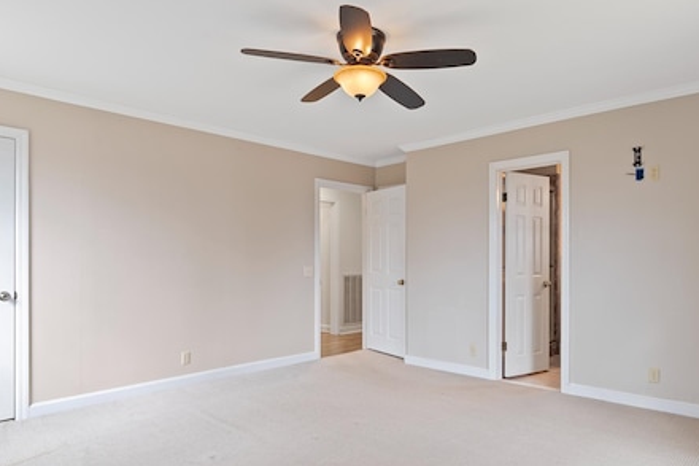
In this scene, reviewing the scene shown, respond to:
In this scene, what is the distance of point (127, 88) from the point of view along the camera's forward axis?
3891 millimetres

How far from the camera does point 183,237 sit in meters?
4.68

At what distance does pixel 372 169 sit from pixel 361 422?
385cm

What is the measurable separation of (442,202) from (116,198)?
3.17 meters

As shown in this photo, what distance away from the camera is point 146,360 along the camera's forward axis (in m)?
4.36

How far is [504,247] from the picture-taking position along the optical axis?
476 centimetres

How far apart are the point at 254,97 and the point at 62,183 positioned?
1.67 meters

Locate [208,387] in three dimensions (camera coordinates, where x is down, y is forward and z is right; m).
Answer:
(1.46, 4.48, -1.32)

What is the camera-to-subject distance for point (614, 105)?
3989 mm

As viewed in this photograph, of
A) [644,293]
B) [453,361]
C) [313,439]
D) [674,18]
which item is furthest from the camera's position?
[453,361]

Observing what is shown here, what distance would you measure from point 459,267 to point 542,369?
4.68 ft

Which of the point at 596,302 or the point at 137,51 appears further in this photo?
the point at 596,302

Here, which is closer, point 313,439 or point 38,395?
point 313,439

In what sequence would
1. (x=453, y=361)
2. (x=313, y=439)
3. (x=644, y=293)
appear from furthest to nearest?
(x=453, y=361)
(x=644, y=293)
(x=313, y=439)

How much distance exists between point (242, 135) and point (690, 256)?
13.9ft

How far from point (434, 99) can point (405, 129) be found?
3.05 ft

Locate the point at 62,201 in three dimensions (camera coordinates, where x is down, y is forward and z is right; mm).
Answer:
(-236, 3998, -2273)

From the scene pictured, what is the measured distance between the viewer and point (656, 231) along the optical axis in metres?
3.72

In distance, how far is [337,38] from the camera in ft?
9.18

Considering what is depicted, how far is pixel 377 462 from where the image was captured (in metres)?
2.78

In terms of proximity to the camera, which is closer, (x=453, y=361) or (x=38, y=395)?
(x=38, y=395)

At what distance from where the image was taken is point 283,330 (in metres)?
5.41

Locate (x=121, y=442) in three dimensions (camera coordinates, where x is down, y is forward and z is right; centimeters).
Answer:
(140, 317, -151)
